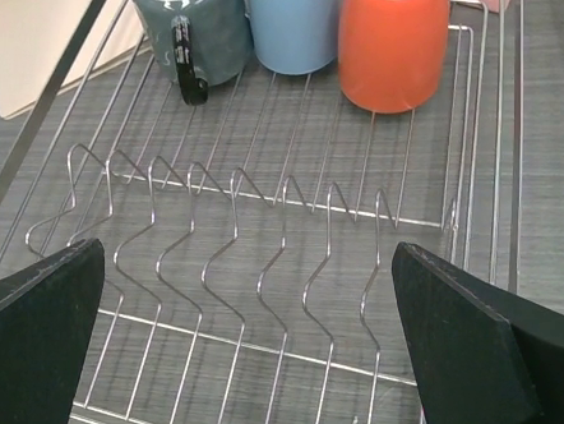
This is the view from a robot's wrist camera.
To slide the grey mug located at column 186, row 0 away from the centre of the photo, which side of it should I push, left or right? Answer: right
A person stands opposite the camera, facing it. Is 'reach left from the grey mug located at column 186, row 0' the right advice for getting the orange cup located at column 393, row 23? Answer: yes
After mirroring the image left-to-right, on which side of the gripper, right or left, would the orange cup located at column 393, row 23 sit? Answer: left
